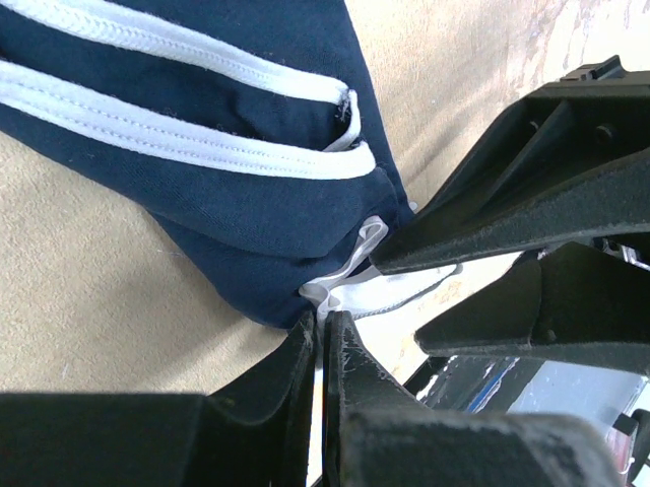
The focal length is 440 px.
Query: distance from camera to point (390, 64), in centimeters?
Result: approx. 16 centimeters
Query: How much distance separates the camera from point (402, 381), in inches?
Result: approx. 9 inches
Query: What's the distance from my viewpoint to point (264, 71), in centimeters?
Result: approx. 11 centimeters
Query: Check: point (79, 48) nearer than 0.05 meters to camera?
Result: no
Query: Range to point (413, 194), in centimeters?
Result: approx. 19 centimeters
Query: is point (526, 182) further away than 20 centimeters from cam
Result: no
